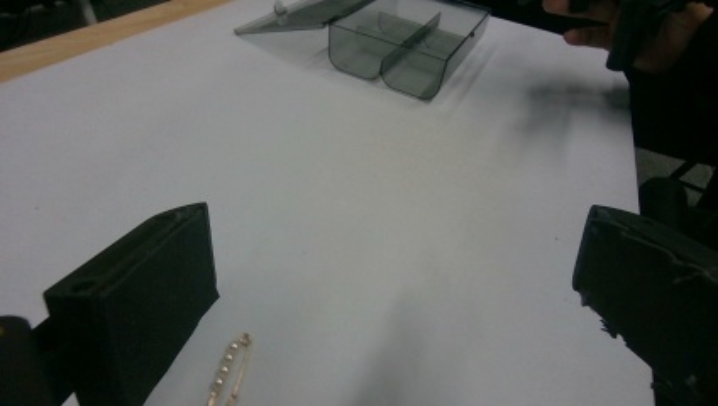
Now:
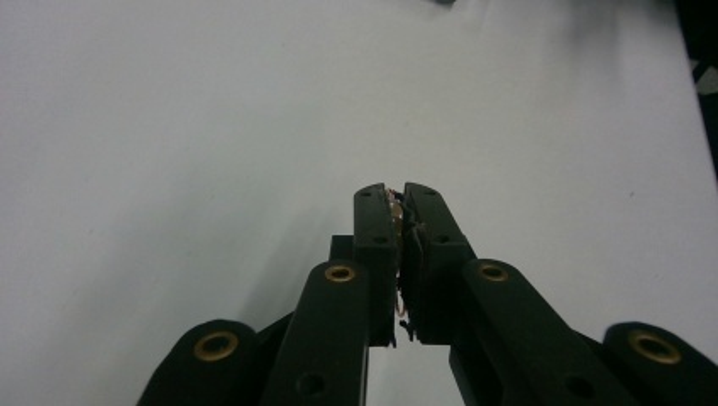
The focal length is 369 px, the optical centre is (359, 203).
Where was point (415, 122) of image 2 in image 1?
[383, 175]
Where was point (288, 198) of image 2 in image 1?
[279, 215]
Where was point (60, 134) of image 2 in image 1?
[141, 165]
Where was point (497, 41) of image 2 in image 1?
[461, 126]
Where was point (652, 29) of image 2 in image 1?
[601, 124]
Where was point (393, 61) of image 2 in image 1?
[376, 136]
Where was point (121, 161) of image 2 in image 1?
[174, 183]
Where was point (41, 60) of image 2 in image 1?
[140, 124]
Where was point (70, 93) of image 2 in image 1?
[152, 143]
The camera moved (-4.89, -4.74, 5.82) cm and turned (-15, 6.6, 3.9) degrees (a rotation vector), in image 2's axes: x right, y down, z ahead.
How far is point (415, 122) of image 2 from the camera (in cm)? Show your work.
In image 1: (383, 175)
Lens distortion: small
Without the rotation = (383, 175) rotated by (15, -6.6, -3.9) degrees = (335, 73)
Parallax in x = 335 - 415 = -80 px
Pixels from centre = 335 - 359 = -24 px
Depth = (focal length * move right - pixels from centre * move ahead) / parallax = (369 * (-4.89) - (-24) * 5.82) / (-80) = (-1804.41 - (-139.68)) / (-80) = -1664.73 / (-80) = 20.8 cm
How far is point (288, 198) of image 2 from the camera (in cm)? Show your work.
In image 1: (279, 215)
Lens distortion: small
Without the rotation = (279, 215) rotated by (15, -6.6, -3.9) degrees = (228, 123)
Parallax in y = 123 - 198 = -75 px
Pixels from centre = 123 - 203 = -80 px
Depth = (focal length * move down - pixels from centre * move ahead) / parallax = (369 * (-4.74) - (-80) * 5.82) / (-75) = (-1749.06 - (-465.6)) / (-75) = -1283.46 / (-75) = 17.1 cm
